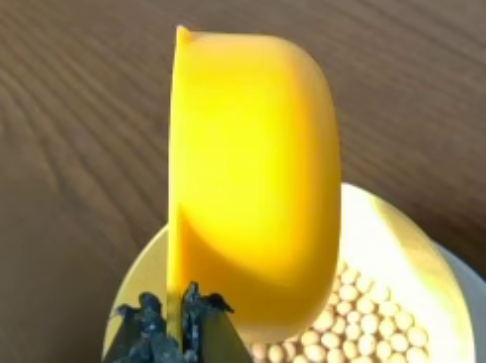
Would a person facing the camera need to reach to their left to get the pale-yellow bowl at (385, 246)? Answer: yes
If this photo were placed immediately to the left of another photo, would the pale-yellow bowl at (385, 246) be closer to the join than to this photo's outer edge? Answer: yes
